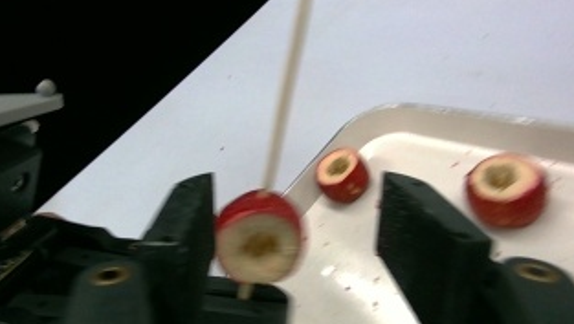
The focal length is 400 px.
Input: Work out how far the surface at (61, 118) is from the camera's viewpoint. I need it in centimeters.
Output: 99.8 cm
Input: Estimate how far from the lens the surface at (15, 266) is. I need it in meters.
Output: 0.125 m
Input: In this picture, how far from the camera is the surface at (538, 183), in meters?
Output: 0.161 m
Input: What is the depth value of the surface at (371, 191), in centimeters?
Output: 22.6 cm
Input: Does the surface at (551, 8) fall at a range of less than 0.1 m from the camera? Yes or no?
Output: no
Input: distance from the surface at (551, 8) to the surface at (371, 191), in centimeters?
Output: 17.3 cm
